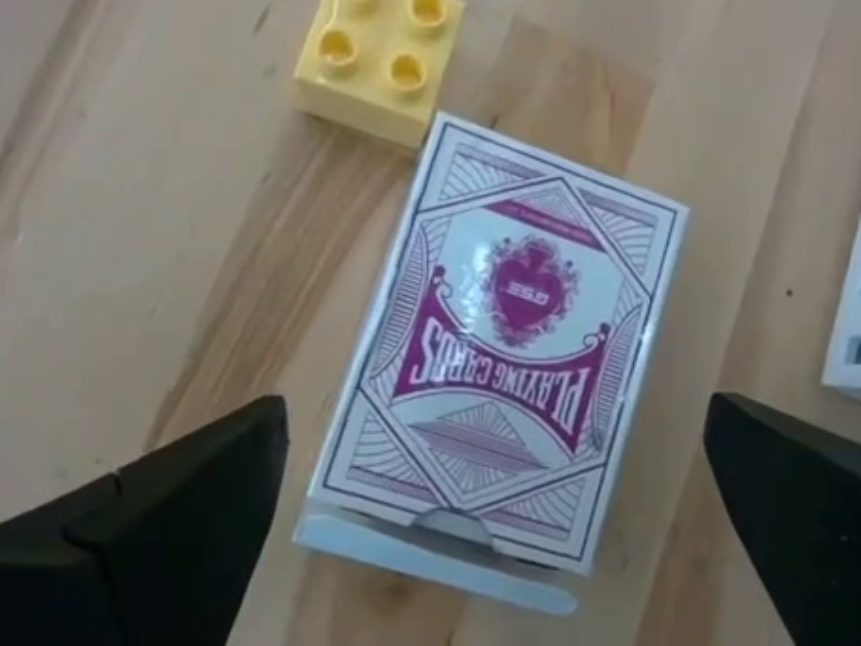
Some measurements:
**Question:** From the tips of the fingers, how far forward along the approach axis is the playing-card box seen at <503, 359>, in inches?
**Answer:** 1.1 in

